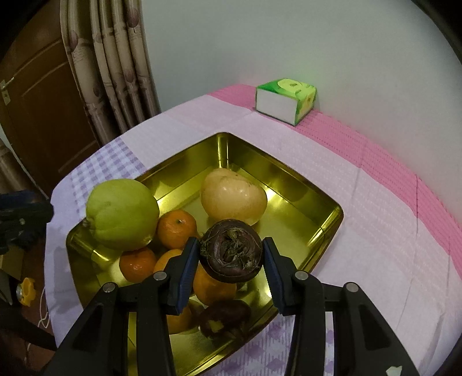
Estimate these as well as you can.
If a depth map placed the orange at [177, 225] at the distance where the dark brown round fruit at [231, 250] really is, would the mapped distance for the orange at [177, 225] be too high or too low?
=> Too low.
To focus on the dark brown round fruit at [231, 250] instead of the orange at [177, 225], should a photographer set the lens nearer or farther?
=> Nearer.
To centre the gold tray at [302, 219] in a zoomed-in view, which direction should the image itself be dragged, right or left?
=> Left.
